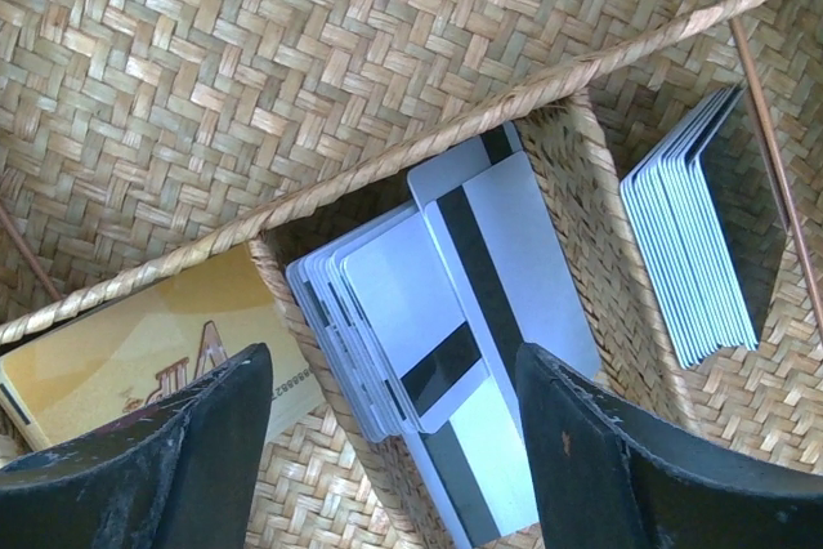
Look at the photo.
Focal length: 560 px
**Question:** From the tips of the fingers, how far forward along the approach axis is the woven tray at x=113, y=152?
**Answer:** 6.6 cm

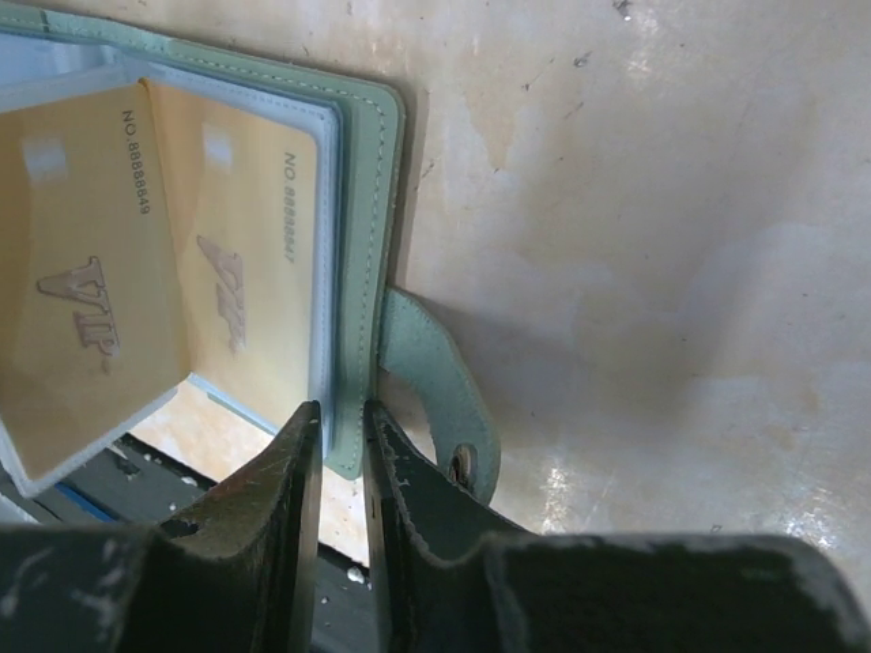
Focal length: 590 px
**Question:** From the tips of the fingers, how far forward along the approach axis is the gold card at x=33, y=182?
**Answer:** 1.9 cm

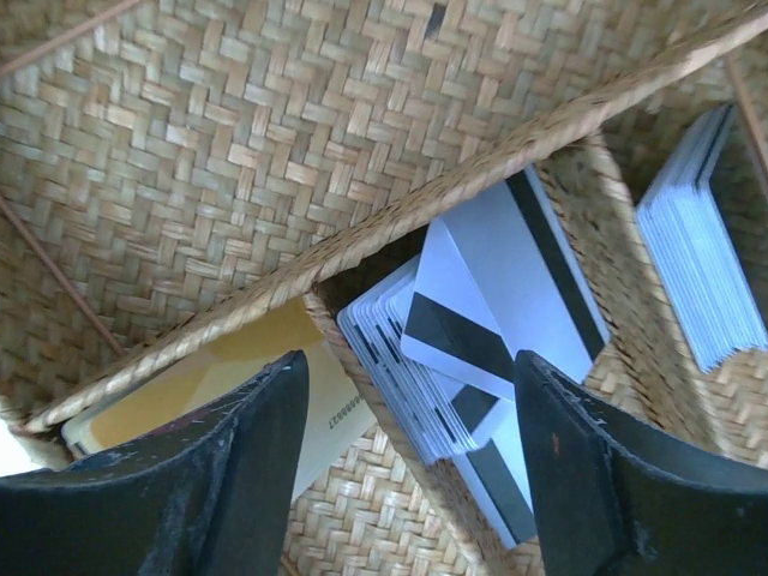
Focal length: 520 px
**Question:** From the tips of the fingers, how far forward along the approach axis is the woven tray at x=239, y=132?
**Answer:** 7.3 cm

